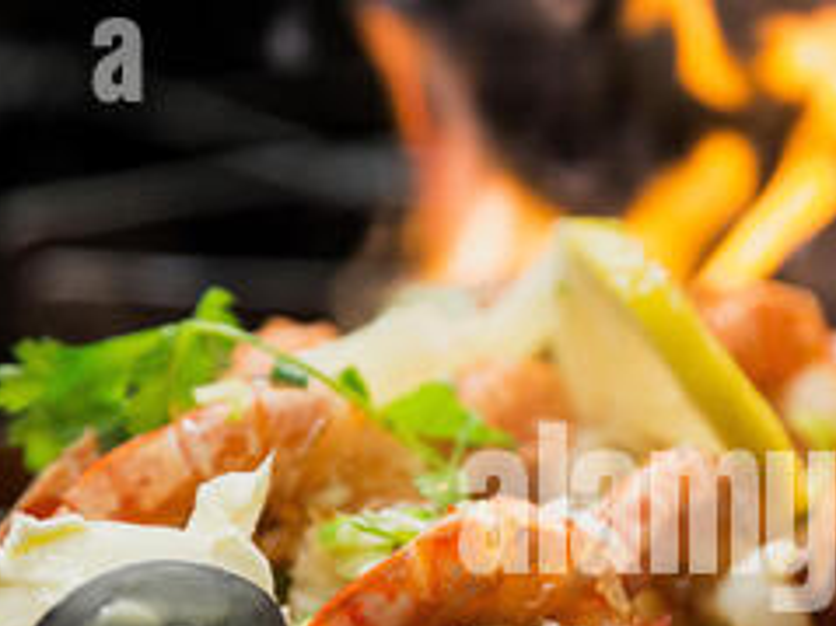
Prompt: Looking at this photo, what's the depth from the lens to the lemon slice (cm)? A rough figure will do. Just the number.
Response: 45

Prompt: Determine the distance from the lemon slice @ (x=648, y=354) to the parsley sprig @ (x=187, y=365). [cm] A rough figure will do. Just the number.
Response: 9

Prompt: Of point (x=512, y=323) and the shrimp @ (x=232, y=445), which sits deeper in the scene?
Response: point (x=512, y=323)

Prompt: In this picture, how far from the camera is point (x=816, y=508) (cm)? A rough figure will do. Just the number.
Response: 45

